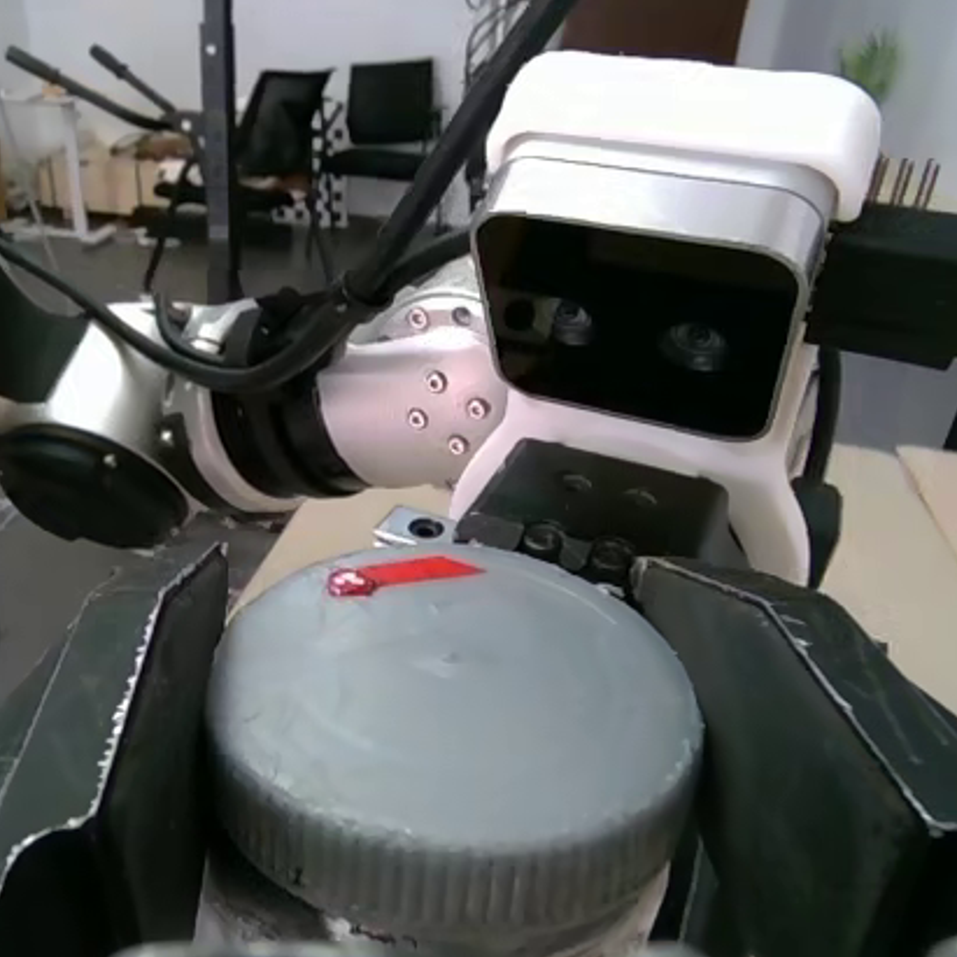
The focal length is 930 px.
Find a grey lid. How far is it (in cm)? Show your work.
Pixel: (448, 727)
Opposite edges: (210, 738), (699, 738)
Span in pixels = 699 - 210 = 489 px
Physical span ≈ 4.1 cm
Depth = focal length · physical span / span in pixels = 930 · 4.1 / 489 = 7.8 cm
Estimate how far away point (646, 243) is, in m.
0.110
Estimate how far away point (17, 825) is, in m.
0.059
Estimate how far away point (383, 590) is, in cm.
9.4
